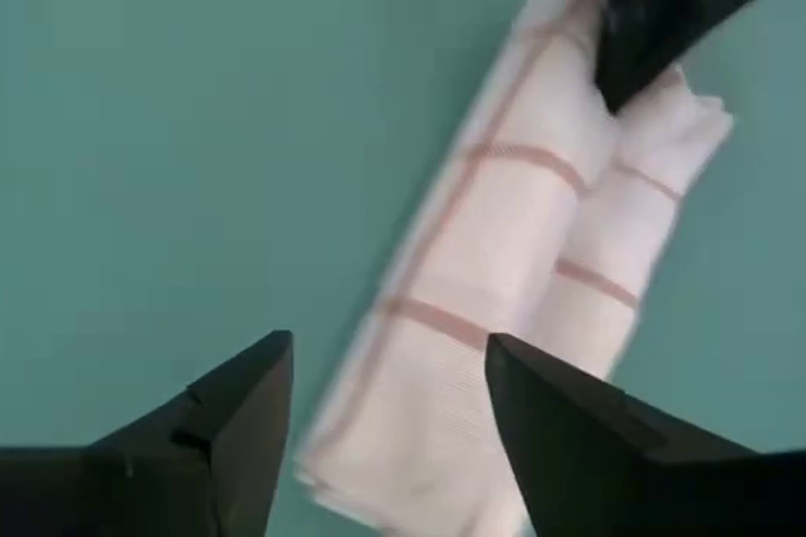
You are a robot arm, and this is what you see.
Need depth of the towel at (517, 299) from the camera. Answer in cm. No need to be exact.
Roughly 21 cm.
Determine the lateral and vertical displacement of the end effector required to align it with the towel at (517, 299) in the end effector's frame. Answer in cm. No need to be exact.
Right: 7 cm and down: 3 cm.
